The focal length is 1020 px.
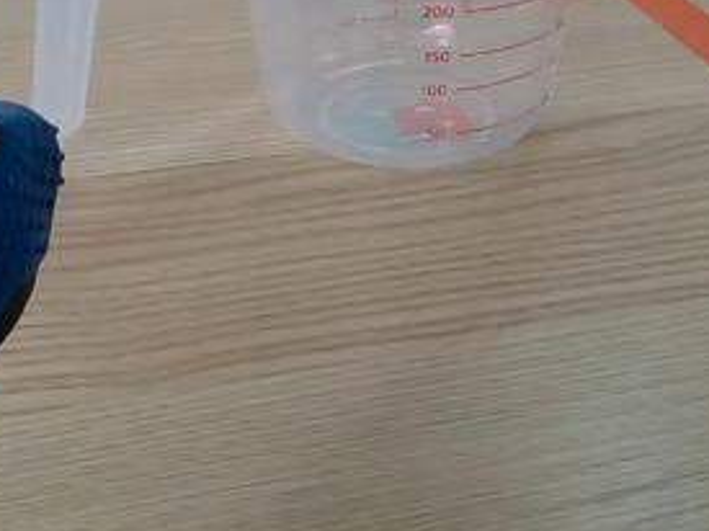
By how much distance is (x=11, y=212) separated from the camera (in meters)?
0.104

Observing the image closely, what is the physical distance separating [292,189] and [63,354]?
74 mm

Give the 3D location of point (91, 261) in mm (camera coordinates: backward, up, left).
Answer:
(-227, 1, 59)

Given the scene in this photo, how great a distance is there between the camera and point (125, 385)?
0.638 feet

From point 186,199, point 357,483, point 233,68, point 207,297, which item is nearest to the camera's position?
point 357,483

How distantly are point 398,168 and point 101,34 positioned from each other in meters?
0.129

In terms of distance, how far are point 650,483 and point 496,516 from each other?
2.7 cm

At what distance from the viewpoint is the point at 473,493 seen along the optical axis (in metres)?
0.173

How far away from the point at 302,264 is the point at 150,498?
0.069 metres

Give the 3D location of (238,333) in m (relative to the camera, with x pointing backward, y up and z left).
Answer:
(-0.207, -0.013, 0.024)

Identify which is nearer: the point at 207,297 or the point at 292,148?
the point at 207,297

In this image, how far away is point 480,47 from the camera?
228mm

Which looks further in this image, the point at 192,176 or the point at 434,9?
the point at 192,176

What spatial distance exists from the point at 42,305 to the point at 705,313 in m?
0.137

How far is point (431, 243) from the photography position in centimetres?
23.1

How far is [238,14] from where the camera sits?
34.1 cm

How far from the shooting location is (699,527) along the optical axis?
167 millimetres

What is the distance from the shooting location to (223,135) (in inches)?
10.74

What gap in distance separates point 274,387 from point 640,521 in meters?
0.069

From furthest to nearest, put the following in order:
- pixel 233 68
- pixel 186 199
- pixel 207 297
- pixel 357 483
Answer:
1. pixel 233 68
2. pixel 186 199
3. pixel 207 297
4. pixel 357 483

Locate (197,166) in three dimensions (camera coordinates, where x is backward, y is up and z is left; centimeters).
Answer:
(-25.9, 2.6, 4.0)

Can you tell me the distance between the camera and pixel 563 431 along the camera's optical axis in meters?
0.184
